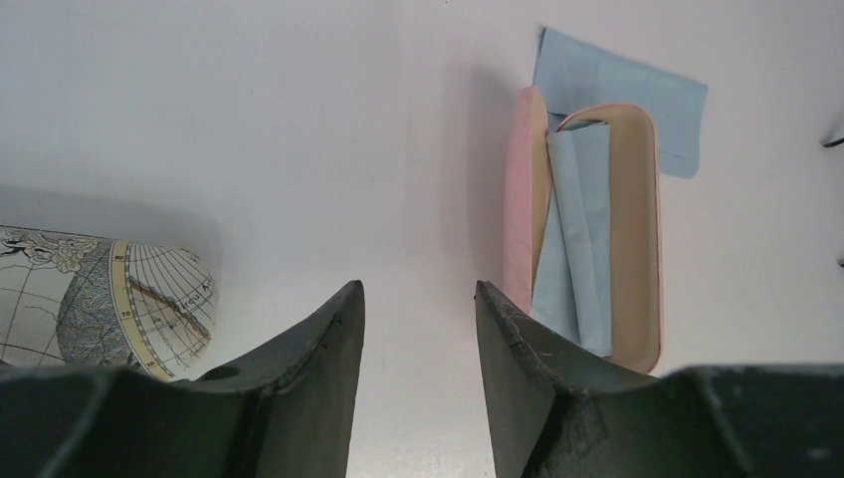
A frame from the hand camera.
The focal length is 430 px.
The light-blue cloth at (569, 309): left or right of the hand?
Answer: right
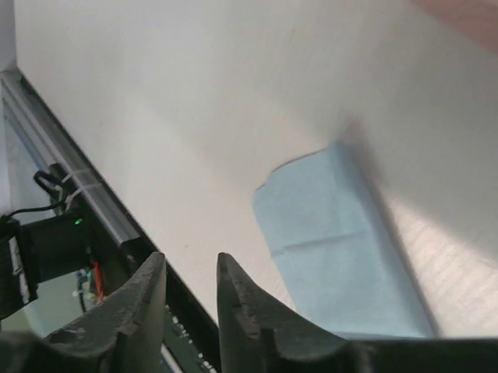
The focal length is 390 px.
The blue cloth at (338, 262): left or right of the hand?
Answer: right
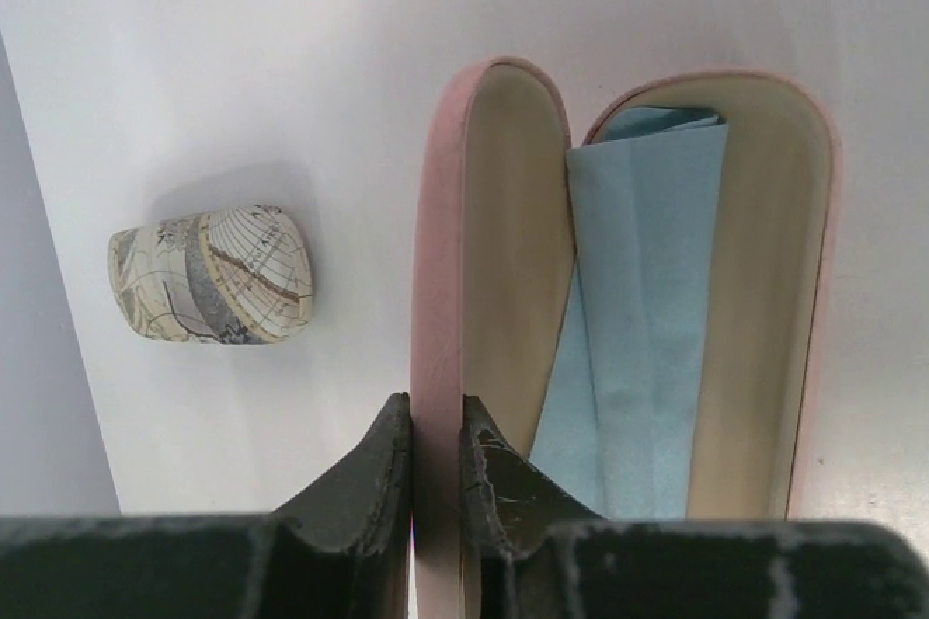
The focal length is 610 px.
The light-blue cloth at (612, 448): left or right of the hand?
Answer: right
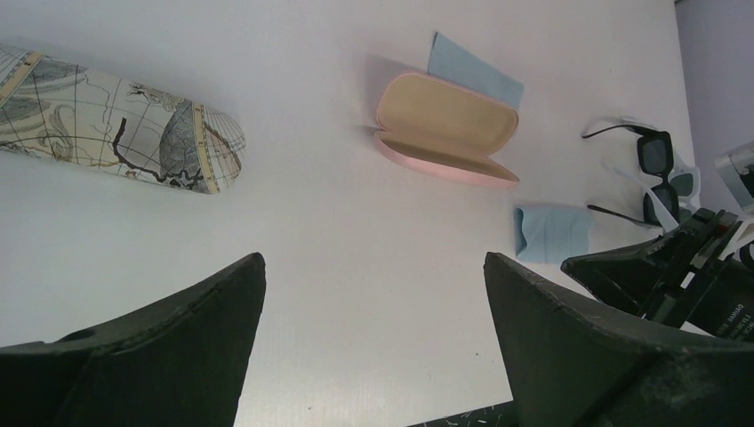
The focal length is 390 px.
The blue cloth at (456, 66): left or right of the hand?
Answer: right
